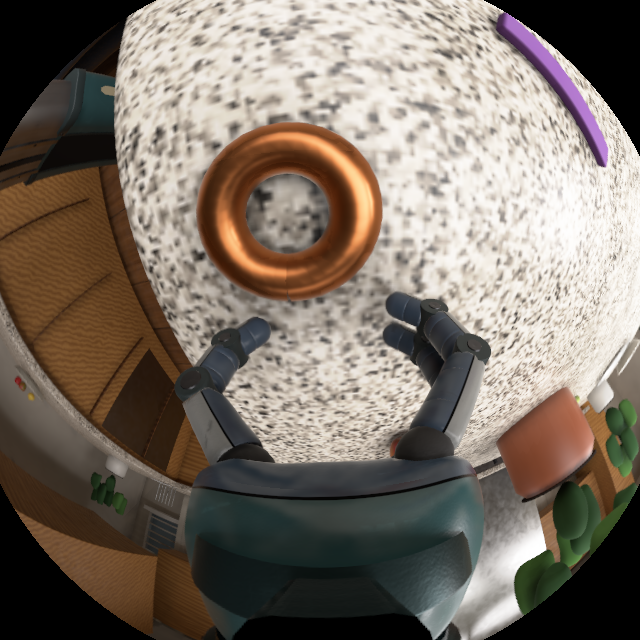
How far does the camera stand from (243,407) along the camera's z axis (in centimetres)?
19.6

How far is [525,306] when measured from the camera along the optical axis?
127 millimetres

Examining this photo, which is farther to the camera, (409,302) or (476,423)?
(476,423)

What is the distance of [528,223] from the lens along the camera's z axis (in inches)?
3.47

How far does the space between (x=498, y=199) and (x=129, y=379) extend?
1.68 meters

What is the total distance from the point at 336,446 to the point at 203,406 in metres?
0.24

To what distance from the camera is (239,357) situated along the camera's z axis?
0.10 m

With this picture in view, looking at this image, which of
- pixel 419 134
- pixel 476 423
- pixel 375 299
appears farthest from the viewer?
pixel 476 423

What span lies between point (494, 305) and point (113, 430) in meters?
1.63

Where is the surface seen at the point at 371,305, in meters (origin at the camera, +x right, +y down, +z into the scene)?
(0.031, -0.009, 0.128)

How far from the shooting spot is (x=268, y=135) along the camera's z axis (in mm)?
61

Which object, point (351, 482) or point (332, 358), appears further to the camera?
point (332, 358)

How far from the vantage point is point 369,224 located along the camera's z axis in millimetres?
84

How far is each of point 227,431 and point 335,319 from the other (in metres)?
0.09

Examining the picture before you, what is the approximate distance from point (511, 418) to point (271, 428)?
0.43 meters

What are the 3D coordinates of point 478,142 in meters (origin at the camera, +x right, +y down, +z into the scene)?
(0.086, -0.097, 0.066)

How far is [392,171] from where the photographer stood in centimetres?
8.4

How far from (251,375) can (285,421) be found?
3.10 inches

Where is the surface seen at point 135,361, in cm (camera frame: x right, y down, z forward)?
(-123.8, 27.8, 106.5)

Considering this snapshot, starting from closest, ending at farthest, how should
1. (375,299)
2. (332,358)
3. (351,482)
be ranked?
(351,482) < (375,299) < (332,358)

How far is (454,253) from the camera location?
10.7 cm

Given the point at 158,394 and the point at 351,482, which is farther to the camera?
the point at 158,394

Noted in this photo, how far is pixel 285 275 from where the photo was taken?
3.91 inches
